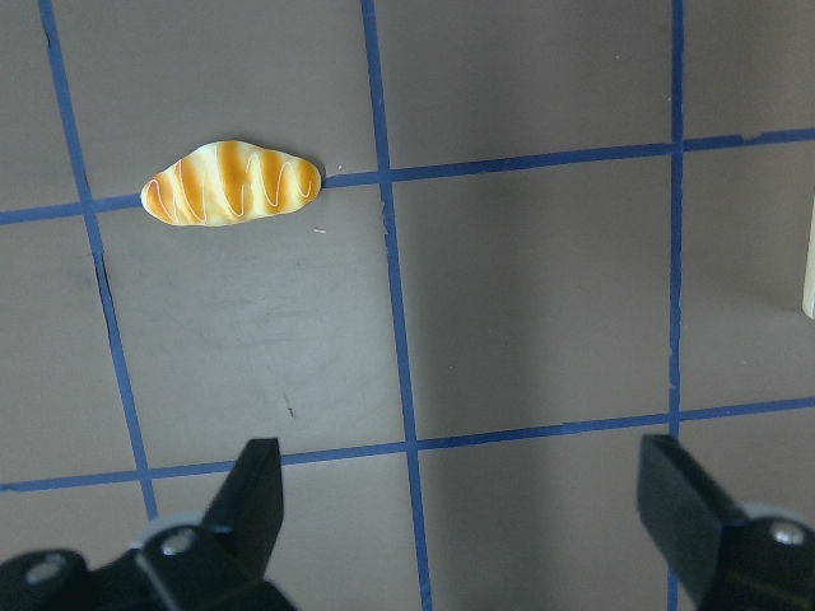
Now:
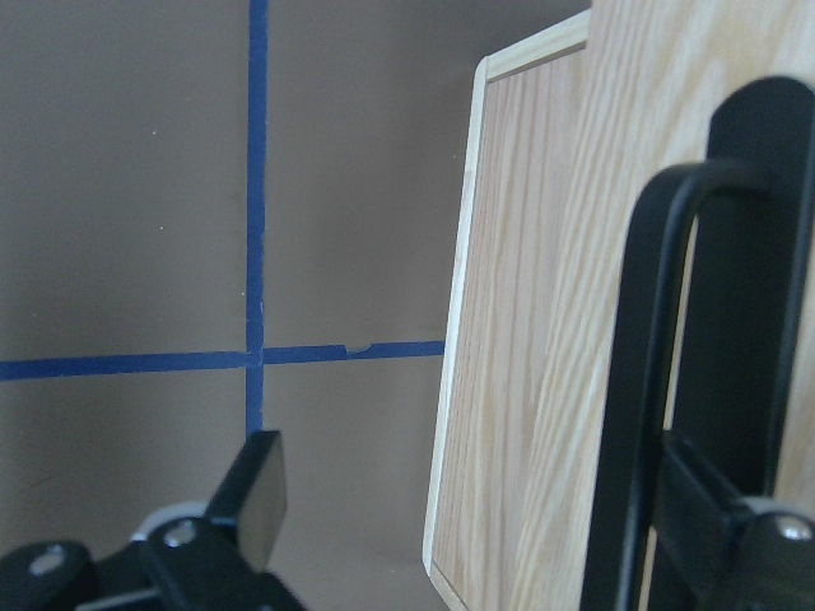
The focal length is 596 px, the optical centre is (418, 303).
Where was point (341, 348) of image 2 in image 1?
[739, 137]
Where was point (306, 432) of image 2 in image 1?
[712, 203]
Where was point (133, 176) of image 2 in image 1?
[599, 24]
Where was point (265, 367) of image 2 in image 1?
[684, 153]
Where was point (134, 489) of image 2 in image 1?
[600, 243]
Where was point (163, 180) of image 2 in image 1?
[618, 24]
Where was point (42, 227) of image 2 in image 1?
[548, 66]
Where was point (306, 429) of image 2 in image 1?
[712, 201]
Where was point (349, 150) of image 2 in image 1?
out of view
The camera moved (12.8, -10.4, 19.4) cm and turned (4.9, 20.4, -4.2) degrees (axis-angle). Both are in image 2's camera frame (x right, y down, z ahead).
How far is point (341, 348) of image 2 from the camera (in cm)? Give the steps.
In image 1: (739, 137)
Lens distortion: small
Without the rotation = (739, 137) rotated by (-4.9, -20.4, 4.2) degrees = (505, 220)
Parallax in x = 505 - 341 = 164 px
Pixels from centre = 505 - 418 = 87 px
Depth = (focal length * move right - pixels from centre * move ahead) / parallax = (596 * 12.8 - 87 * 19.4) / 164 = (7628.8 - 1687.8) / 164 = 5941 / 164 = 36.2 cm
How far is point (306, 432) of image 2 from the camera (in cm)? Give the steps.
In image 1: (712, 203)
Lens distortion: small
Without the rotation = (712, 203) rotated by (-4.9, -20.4, 4.2) degrees = (482, 275)
Parallax in x = 482 - 306 = 176 px
Pixels from centre = 482 - 418 = 64 px
Depth = (focal length * move right - pixels from centre * move ahead) / parallax = (596 * 12.8 - 64 * 19.4) / 176 = (7628.8 - 1241.6) / 176 = 6387.2 / 176 = 36.3 cm
